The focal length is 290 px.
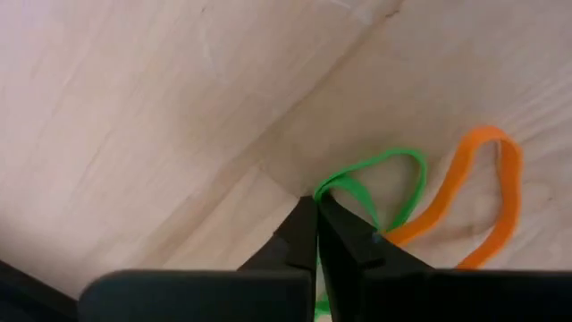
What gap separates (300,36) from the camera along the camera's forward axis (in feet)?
0.279

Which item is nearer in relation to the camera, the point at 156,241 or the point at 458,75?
the point at 458,75

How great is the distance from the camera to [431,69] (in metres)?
0.086

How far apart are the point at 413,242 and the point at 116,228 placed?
122 millimetres

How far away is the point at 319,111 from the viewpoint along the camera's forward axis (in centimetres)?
9.4

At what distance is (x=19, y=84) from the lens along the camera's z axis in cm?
9.7

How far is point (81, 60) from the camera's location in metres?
0.092

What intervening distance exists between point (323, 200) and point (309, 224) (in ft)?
0.073

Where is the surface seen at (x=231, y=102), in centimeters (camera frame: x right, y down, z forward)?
(-1.9, -2.0, 9.5)

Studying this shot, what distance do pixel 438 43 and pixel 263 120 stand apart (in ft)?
0.188

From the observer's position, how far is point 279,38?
8.6cm

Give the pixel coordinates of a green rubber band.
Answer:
[384, 182]

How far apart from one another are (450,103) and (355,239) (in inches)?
2.13

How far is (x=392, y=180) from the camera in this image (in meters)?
0.102

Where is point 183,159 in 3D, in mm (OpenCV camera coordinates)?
(-38, -1, 105)

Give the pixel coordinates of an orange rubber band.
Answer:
[487,191]

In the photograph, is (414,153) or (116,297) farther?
(414,153)

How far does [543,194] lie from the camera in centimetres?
10.1

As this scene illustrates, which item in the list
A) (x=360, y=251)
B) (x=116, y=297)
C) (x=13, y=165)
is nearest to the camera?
(x=116, y=297)
